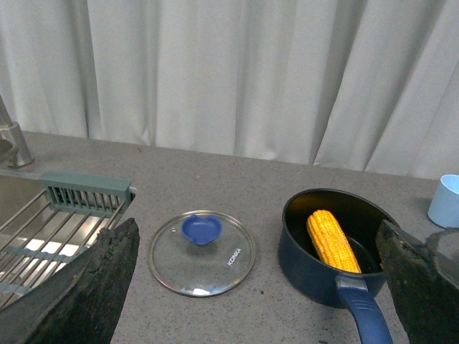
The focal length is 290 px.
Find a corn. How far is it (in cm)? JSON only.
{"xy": [330, 243], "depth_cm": 40.4}
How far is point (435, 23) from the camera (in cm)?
50.5
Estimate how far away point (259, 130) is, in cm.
68.7
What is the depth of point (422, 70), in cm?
54.4
